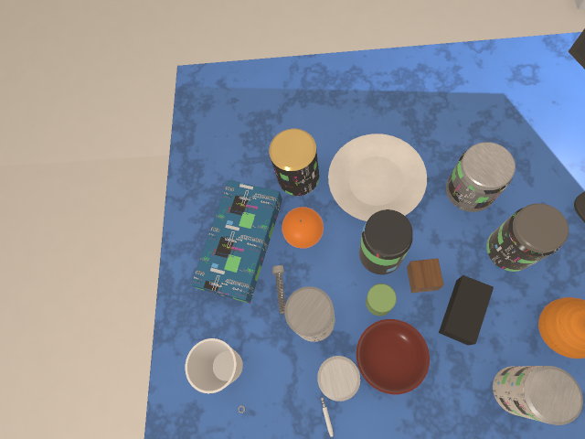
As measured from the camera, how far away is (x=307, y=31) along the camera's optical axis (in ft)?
6.57

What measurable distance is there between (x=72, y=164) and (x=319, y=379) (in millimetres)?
1746

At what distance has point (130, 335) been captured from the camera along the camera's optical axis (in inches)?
63.99

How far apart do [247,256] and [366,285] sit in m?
0.20

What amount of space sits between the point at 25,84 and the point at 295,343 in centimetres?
207.4

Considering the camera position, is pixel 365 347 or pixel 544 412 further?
pixel 365 347

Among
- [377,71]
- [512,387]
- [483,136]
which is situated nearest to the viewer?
[512,387]

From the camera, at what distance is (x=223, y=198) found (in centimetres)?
73.4

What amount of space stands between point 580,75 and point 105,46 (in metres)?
2.03

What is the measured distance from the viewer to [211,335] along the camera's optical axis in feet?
2.30

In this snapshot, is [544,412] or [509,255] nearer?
[544,412]

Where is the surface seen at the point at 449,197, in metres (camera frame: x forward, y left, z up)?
(0.723, -0.262, 0.037)

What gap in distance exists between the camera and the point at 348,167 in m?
0.76

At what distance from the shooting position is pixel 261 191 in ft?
2.40

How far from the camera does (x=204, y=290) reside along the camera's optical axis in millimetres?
719

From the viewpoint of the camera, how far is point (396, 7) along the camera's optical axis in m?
1.99

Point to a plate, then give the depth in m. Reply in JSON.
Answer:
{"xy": [377, 176], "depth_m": 0.756}

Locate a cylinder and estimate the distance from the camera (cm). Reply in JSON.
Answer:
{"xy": [380, 299], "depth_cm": 64.1}

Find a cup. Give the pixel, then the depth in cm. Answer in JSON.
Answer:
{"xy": [212, 366], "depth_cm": 67.9}

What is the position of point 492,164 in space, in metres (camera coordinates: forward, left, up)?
(0.636, -0.293, 0.081)

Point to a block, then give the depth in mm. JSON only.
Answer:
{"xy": [424, 275], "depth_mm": 654}
